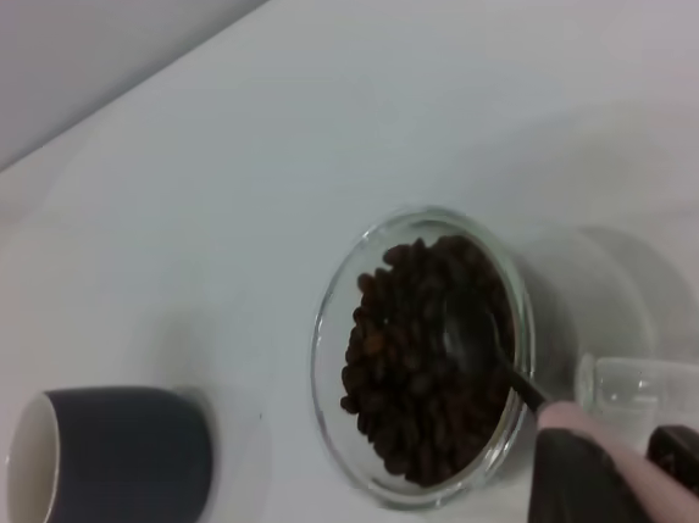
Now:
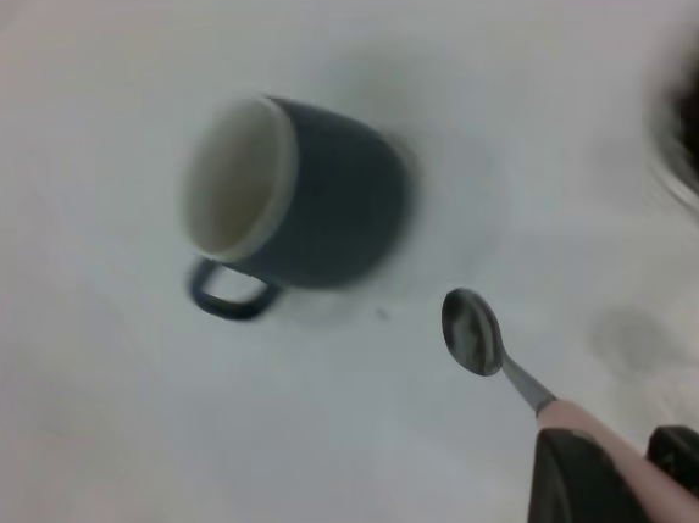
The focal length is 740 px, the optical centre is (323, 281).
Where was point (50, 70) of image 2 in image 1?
out of view
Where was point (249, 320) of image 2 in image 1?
out of view
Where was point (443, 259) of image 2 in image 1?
[263, 512]
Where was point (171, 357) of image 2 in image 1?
out of view
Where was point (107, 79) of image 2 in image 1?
[33, 343]
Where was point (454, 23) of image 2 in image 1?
[257, 284]
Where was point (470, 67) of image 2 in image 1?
[269, 324]
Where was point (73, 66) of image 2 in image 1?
[10, 332]
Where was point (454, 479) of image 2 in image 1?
out of view
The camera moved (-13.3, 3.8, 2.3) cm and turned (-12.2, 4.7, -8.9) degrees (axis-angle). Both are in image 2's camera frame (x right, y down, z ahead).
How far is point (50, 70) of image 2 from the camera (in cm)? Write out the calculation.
Same point in image 1: out of view, so can't triangulate
Depth by eye: about 70.0 cm
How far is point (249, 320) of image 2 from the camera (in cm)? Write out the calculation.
Same point in image 1: out of view, so can't triangulate
Depth by eye: about 44.9 cm
